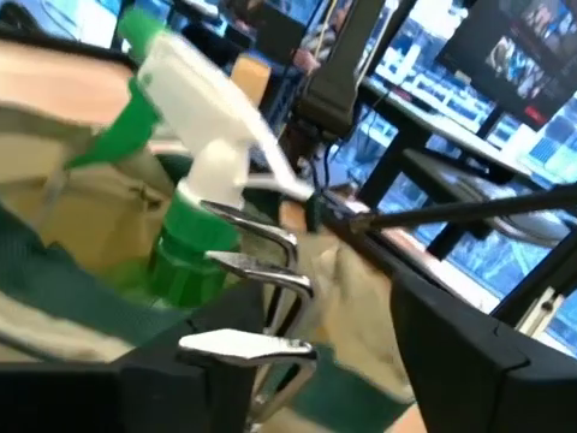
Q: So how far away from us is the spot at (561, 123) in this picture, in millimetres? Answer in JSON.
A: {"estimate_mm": 2485}
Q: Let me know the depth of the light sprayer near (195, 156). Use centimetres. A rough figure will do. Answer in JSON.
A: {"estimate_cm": 13}
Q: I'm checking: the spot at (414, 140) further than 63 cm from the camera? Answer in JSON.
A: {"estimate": true}
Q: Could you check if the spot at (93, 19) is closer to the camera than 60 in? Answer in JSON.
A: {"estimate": false}
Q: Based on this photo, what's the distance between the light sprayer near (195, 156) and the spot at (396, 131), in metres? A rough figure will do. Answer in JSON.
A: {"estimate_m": 1.00}
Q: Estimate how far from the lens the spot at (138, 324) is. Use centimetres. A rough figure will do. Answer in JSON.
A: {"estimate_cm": 13}
